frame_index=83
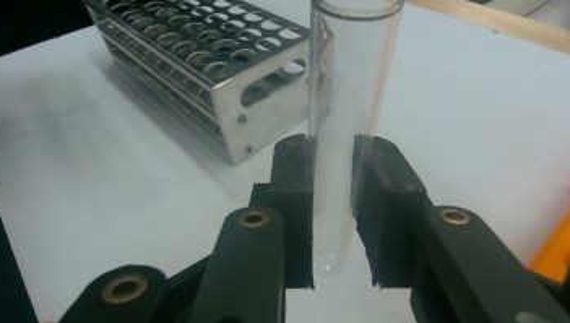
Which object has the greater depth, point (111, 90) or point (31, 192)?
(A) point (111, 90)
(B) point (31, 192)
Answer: A
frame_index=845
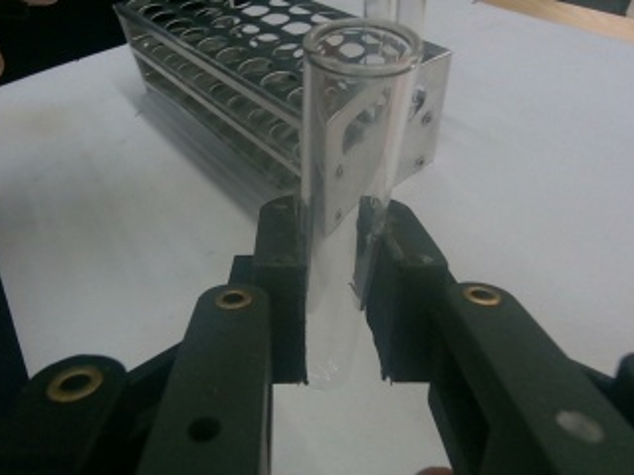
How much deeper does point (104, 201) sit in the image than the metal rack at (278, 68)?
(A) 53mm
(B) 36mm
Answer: A
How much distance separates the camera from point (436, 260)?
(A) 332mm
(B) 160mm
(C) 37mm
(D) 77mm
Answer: D
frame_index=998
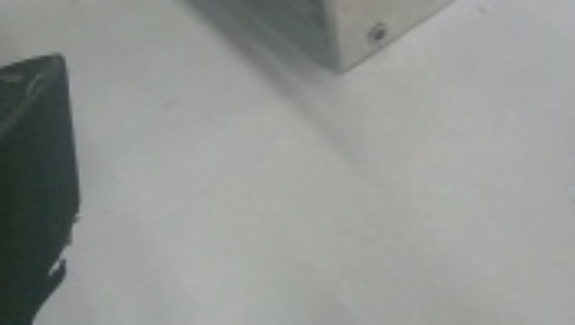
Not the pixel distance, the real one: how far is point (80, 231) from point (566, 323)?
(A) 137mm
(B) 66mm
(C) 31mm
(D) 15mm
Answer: A
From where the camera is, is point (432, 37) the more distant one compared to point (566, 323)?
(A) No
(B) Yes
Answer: B
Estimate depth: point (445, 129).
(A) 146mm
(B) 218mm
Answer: B
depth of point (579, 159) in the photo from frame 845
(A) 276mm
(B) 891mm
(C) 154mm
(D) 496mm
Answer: A
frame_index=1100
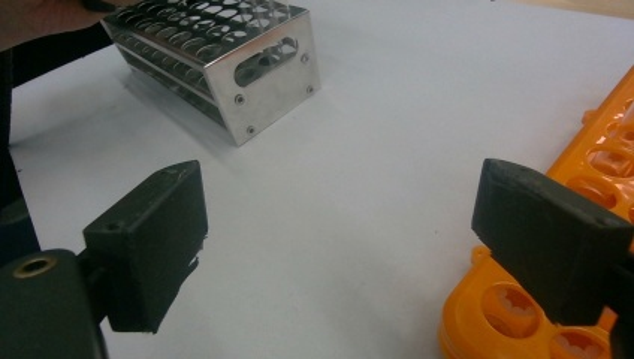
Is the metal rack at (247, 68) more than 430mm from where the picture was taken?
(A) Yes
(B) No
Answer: B
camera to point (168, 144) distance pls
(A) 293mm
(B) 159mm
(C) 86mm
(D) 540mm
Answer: A
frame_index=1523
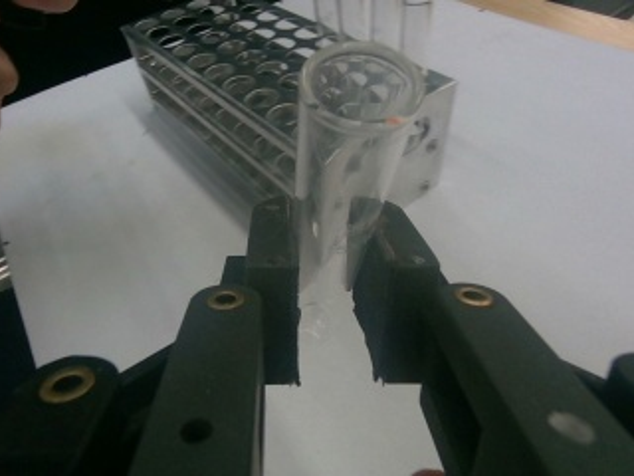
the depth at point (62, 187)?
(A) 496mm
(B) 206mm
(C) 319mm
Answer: C
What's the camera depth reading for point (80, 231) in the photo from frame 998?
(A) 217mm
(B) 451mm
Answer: A
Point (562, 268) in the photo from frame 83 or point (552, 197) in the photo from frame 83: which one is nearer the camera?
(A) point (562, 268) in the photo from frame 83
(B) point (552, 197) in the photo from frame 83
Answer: A
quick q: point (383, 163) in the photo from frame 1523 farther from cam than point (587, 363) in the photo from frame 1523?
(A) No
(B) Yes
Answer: A
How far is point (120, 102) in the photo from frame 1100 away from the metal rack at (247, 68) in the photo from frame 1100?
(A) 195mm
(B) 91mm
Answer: A
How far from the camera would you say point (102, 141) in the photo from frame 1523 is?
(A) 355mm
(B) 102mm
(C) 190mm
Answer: A
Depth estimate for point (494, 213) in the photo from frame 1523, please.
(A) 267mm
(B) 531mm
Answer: A
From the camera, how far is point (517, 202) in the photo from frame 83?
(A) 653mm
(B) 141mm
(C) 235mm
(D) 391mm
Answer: C
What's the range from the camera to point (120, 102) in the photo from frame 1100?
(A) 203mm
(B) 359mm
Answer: B
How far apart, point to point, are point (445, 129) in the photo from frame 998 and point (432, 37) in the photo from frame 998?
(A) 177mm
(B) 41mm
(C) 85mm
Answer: B
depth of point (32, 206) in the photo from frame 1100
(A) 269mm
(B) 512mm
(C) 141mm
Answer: A
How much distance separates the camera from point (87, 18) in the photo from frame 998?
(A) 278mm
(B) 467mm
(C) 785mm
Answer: A
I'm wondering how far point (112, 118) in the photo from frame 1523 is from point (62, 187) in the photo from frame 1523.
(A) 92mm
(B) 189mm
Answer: A
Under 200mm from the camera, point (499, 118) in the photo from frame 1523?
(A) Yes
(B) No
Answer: B
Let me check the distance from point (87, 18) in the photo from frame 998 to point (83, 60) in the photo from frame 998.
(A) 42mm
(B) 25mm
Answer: B
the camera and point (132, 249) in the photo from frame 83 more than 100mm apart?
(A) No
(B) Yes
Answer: B
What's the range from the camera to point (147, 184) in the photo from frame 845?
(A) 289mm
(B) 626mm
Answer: A
